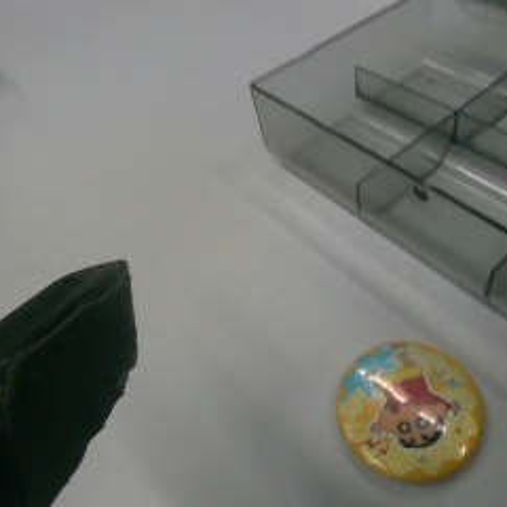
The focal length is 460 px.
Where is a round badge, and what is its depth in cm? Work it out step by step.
Location: (410, 406)
Opposite edges: (339, 411), (482, 411)
Span in the image = 482 - 339 = 143 px
True span ≈ 4.3 cm
Distance = focal length × true span / span in the image = 460 × 4.3 / 143 = 13.8 cm
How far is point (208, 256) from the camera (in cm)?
19.4
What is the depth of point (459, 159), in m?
0.206
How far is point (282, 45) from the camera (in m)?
0.302
